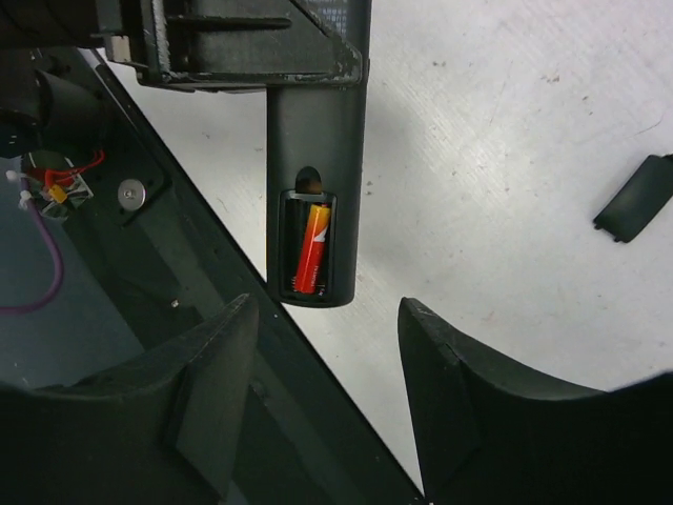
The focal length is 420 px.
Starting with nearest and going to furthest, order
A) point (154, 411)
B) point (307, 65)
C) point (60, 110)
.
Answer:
1. point (154, 411)
2. point (307, 65)
3. point (60, 110)

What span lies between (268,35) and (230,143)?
19.5 centimetres

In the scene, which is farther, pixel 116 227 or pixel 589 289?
pixel 116 227

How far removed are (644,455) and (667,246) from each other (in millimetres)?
309

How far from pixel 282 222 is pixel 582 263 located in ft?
0.738

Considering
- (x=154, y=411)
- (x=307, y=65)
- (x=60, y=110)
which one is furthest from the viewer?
(x=60, y=110)

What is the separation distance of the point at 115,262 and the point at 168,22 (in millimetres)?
283

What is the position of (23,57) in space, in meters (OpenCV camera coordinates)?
(-0.211, -0.131, 0.278)

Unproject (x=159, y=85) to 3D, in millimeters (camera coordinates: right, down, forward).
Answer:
(-74, -70, 174)

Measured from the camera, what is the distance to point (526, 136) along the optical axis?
0.968ft

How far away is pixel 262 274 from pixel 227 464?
0.805 feet

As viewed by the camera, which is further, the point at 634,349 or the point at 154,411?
the point at 634,349

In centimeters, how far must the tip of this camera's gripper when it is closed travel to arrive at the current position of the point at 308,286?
3.6

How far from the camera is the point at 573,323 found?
29.2 centimetres

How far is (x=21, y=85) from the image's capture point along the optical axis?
273 millimetres

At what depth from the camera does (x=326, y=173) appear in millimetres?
175

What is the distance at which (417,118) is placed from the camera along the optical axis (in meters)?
0.314

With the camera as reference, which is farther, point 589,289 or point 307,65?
point 589,289

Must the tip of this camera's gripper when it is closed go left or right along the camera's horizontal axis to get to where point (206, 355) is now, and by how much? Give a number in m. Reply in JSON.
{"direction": "left", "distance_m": 0.025}

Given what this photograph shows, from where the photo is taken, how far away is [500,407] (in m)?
0.060

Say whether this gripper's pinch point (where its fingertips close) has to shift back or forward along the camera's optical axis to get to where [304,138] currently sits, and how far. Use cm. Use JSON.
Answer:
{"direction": "forward", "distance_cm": 2.5}

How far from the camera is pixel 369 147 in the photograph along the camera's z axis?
324mm

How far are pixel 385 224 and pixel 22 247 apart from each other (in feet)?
1.205

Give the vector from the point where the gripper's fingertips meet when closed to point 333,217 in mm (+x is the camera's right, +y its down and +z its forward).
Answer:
(3, -33, 28)

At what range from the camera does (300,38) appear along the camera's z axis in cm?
16.6

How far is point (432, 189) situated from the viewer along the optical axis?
0.313 m

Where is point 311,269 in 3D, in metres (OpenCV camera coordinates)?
(-0.010, 0.008, 0.182)
